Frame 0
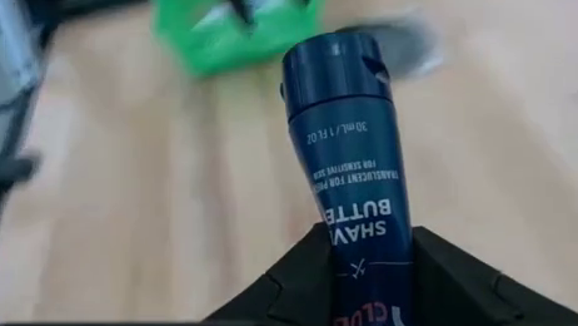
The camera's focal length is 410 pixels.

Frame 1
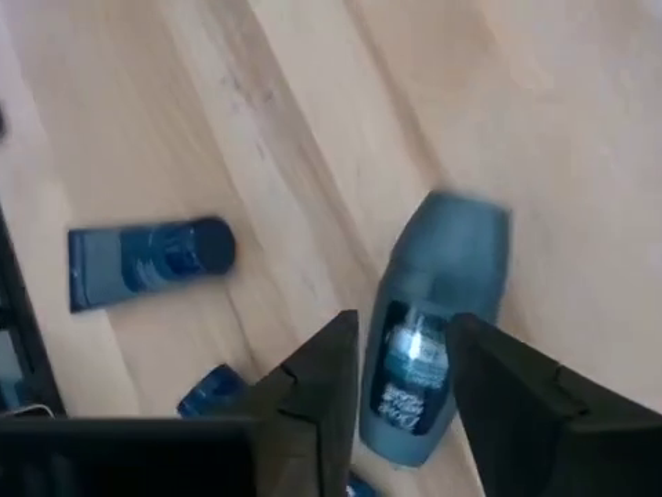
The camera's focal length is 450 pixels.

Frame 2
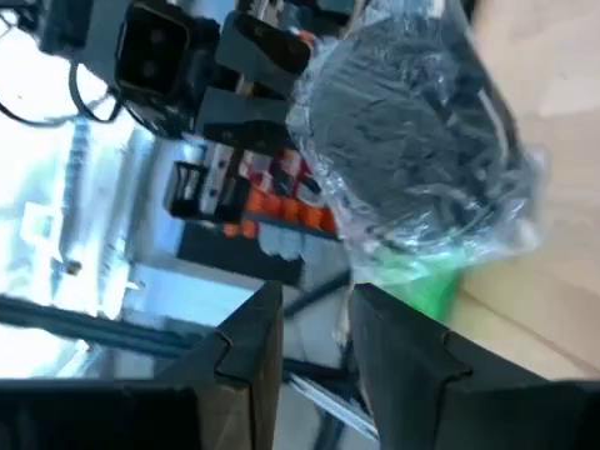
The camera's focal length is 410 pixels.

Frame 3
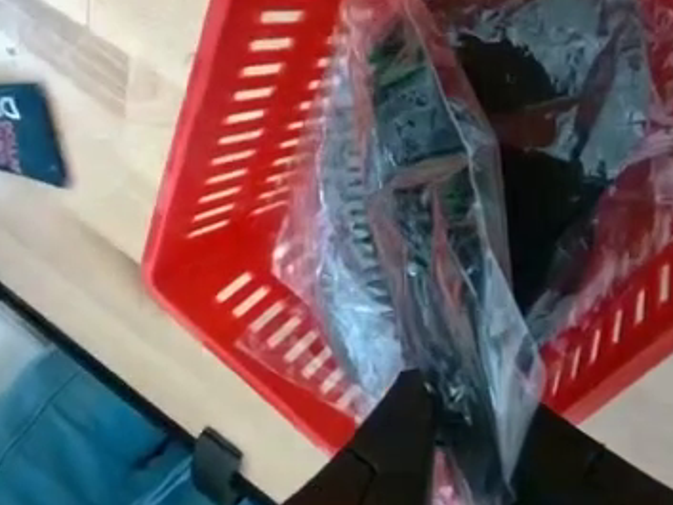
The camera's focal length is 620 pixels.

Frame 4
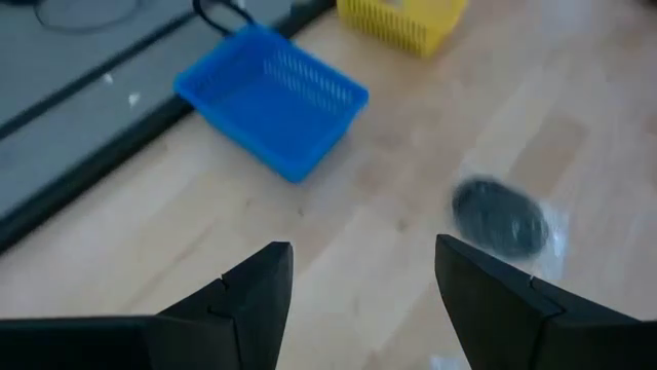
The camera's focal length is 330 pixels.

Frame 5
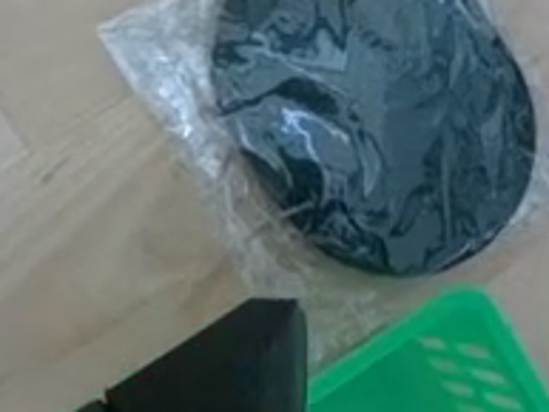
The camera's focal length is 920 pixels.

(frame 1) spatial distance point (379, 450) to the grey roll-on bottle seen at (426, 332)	57 mm
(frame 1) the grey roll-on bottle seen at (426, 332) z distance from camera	158 mm
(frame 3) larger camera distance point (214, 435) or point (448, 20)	Point (214, 435)
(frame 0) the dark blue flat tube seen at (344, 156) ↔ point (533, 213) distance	220 mm
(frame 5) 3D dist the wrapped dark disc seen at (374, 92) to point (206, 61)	44 mm
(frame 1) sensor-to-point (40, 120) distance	268 mm
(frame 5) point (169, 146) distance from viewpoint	243 mm
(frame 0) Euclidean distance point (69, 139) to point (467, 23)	388 mm
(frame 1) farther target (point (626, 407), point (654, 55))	Point (654, 55)
